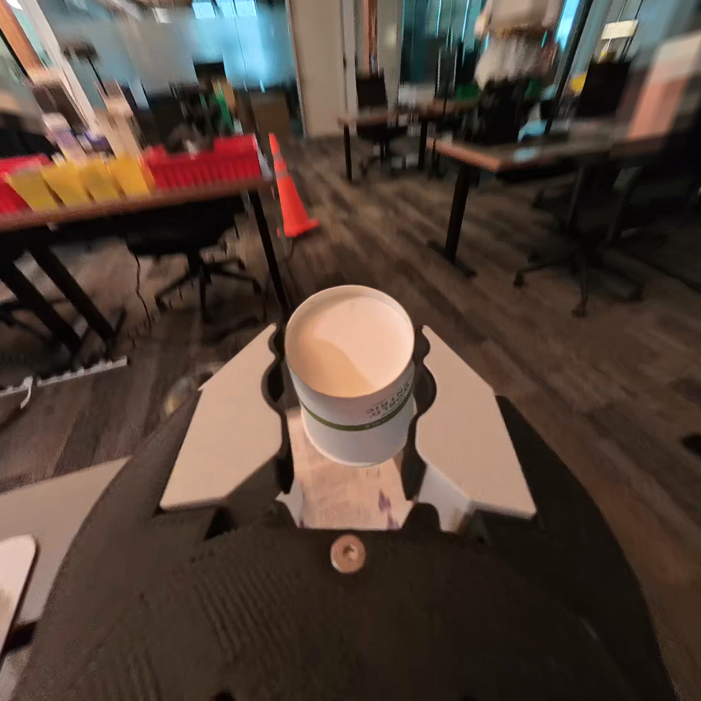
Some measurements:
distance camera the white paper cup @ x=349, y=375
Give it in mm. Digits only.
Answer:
132
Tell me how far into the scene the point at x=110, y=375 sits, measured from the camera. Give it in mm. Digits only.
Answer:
1515
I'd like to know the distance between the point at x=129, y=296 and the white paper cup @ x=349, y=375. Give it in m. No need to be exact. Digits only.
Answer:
2.53
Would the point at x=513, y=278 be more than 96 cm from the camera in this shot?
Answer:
yes
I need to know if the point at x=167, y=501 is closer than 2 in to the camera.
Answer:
no
